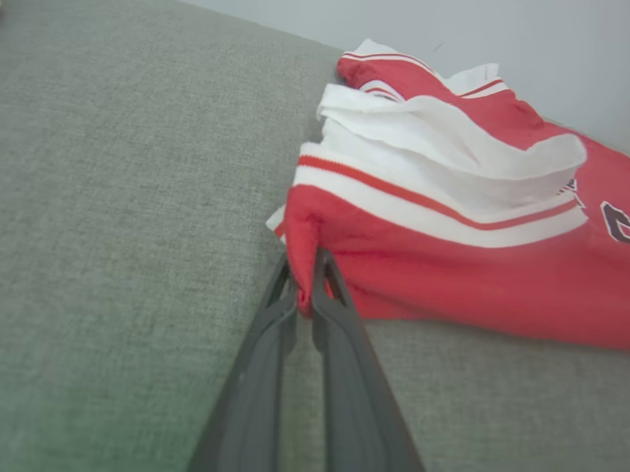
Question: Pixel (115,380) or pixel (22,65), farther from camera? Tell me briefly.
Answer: Pixel (22,65) is the farther one.

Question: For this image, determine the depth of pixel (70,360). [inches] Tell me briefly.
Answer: The depth is 3.4in.

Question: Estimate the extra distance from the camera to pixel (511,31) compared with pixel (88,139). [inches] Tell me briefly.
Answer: Estimated 14.1in.

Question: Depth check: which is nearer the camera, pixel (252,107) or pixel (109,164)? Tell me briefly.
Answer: Pretty sure it's pixel (109,164).

